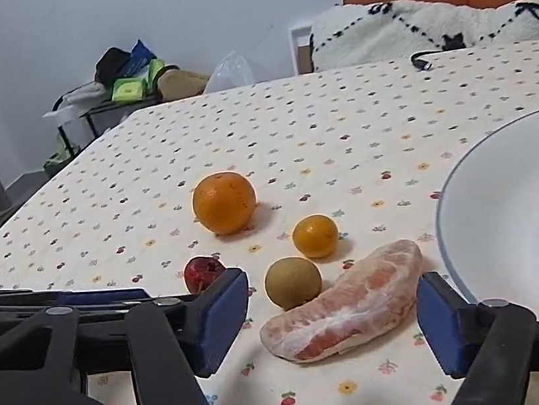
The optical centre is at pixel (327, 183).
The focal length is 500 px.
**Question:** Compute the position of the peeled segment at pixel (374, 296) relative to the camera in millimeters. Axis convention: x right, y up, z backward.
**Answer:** (19, -59, -212)

